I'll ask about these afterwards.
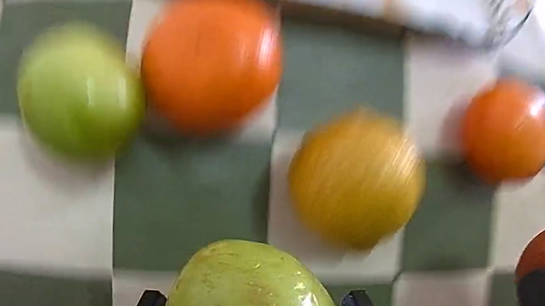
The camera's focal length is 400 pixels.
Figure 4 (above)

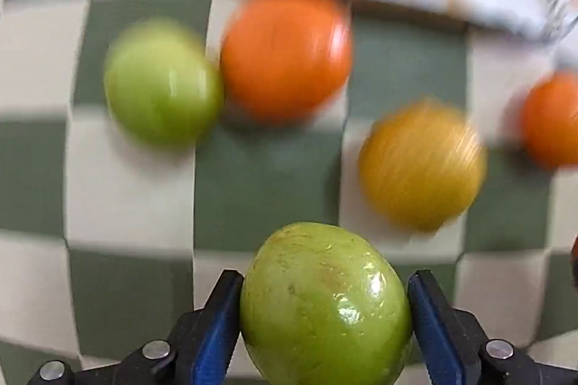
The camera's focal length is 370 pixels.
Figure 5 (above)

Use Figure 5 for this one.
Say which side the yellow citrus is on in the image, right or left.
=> Right
